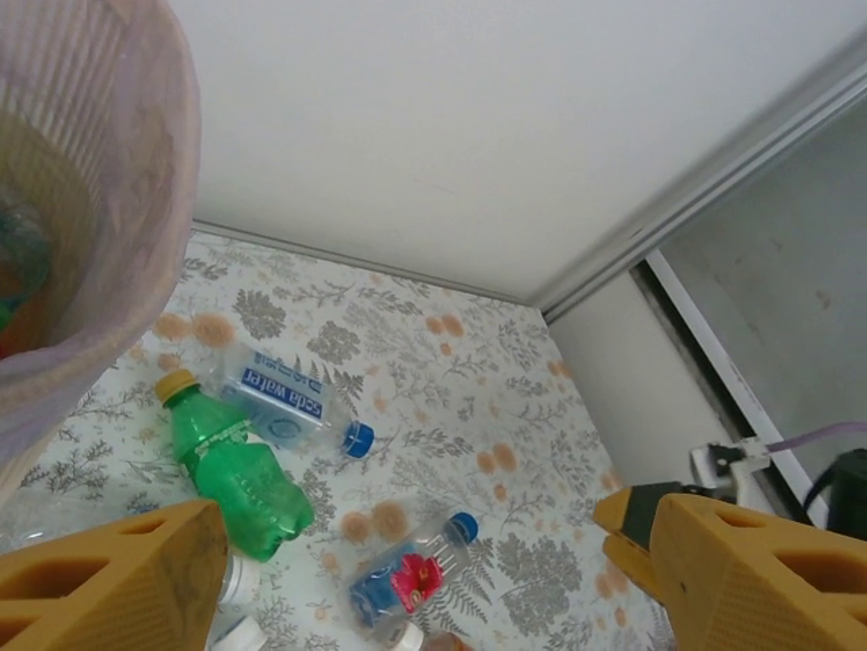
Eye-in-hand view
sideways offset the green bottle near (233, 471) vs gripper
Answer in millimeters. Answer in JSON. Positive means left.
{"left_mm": 148}

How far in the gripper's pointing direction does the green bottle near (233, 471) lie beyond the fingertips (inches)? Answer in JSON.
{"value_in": 9.4}

